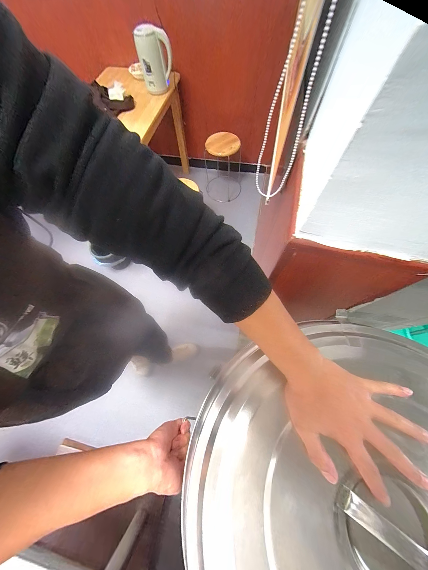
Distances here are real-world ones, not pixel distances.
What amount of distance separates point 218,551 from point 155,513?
46.81 inches

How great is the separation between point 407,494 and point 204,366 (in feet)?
3.915

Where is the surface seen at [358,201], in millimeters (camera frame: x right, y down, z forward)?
(217, -126, 286)

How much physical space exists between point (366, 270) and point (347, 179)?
221mm

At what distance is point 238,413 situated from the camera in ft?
1.020

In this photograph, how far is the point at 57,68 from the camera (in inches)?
5.52

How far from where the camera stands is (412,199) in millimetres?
263

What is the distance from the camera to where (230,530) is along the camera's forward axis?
0.830 feet

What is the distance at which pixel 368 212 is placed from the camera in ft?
0.978

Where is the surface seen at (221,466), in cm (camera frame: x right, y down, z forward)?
(1.1, 27.7, 29.0)

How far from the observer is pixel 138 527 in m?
0.968

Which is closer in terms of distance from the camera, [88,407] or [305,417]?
[305,417]

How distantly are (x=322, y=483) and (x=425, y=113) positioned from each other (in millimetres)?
436

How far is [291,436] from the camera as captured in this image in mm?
276

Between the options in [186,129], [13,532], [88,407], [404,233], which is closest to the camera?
[13,532]

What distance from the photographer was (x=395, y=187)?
0.254 metres

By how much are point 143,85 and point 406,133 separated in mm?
1662

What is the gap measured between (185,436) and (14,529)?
0.231 metres

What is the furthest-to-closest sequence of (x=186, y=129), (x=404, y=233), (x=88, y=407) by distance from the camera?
(x=186, y=129), (x=88, y=407), (x=404, y=233)

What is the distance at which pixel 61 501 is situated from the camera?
0.243 meters

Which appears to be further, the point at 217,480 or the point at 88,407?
the point at 88,407

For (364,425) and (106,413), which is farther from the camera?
(106,413)

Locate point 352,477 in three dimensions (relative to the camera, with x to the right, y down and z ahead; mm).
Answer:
(182, 252, 249)
